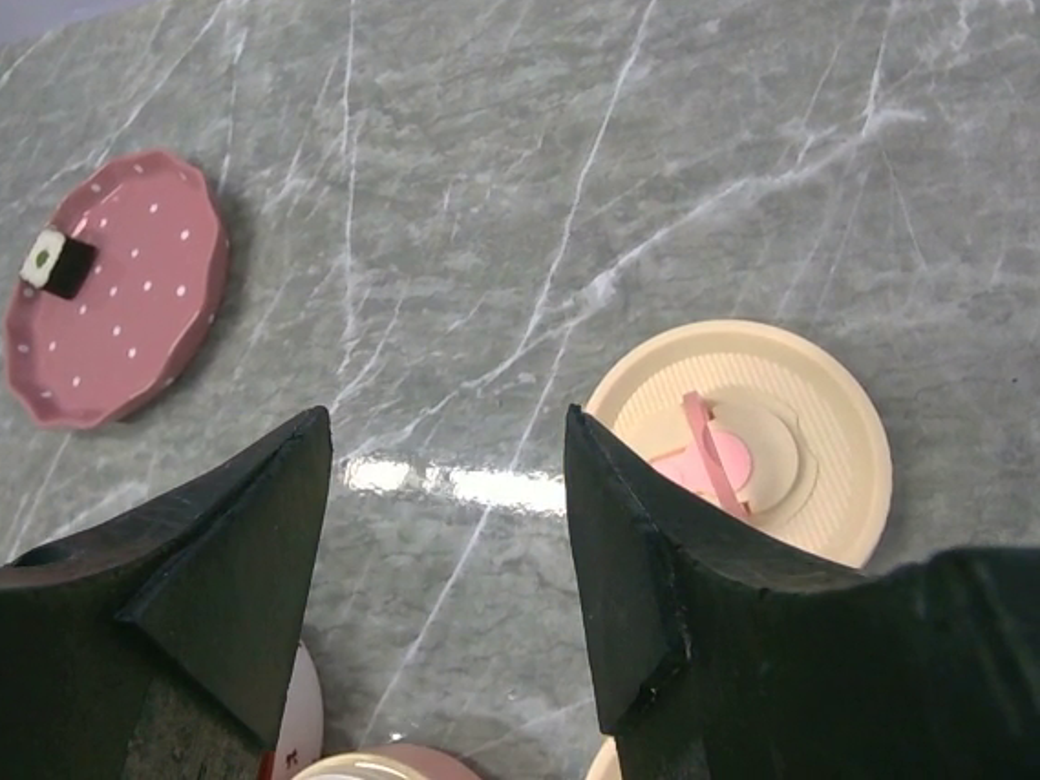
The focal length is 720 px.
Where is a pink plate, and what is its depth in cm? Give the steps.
Position in the image: (95, 355)
Endpoints: (51, 426), (185, 165)
Size in pixels = √((185 - 51)² + (426 - 165)²) = 293 px
Real size ≈ 18.8 cm
Depth = focal length × real size / size in pixels = 720 × 18.8 / 293 = 46.2 cm
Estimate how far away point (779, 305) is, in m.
0.299
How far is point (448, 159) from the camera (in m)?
0.402
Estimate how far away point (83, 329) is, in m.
0.483
